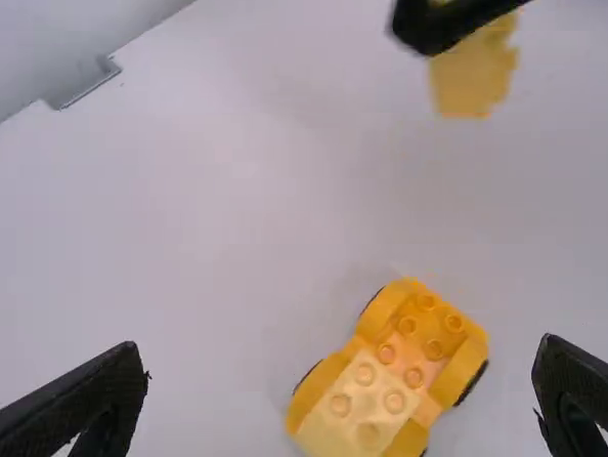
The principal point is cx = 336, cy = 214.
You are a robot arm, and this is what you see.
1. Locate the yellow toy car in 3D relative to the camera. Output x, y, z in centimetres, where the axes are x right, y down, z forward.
[3.6, 6.8, 18.6]
